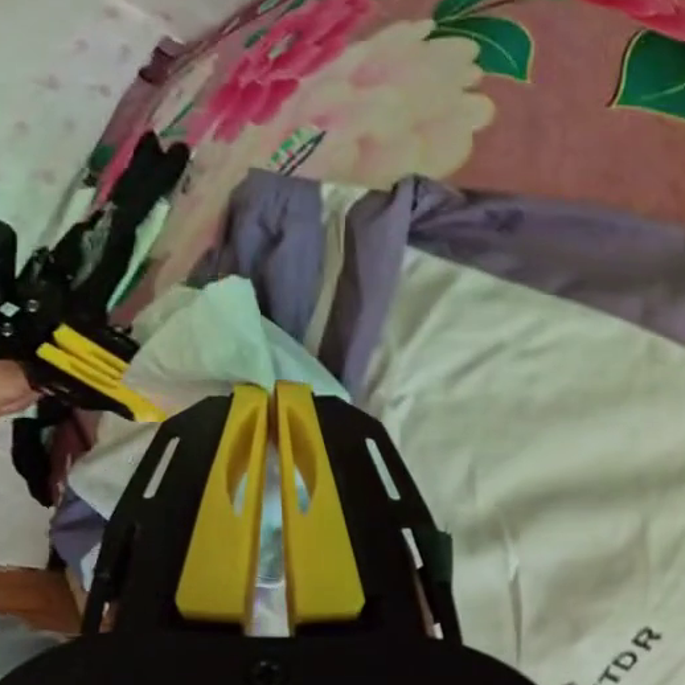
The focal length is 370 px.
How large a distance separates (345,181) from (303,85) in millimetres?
345

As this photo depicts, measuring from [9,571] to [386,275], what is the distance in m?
3.34

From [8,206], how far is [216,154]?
1.49 metres

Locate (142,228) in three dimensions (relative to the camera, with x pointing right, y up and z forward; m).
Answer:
(-0.420, 0.262, 0.708)

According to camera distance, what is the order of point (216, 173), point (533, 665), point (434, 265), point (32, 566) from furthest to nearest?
point (32, 566), point (216, 173), point (434, 265), point (533, 665)

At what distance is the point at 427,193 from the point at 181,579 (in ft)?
1.03

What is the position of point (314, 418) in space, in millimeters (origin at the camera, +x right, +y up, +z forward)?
(-8, -21, 102)

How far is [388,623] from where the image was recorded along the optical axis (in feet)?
0.17

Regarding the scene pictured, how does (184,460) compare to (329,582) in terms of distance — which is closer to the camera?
(329,582)

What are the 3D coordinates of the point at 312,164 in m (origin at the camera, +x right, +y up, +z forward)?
(-0.032, 0.237, 0.469)

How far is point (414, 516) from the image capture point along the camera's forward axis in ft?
0.25

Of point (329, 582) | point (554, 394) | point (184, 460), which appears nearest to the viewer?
point (329, 582)

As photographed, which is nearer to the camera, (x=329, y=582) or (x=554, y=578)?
(x=329, y=582)

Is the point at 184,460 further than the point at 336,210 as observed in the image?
No

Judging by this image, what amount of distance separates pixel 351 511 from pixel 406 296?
231 millimetres

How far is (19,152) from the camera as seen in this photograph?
48.31 inches

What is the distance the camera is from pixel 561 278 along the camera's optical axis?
23.4 centimetres

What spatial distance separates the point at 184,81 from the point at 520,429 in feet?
5.61

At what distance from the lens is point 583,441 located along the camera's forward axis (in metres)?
0.18

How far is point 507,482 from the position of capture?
195mm

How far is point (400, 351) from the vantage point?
266 millimetres

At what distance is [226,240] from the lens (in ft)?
1.31

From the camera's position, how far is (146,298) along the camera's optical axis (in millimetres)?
597
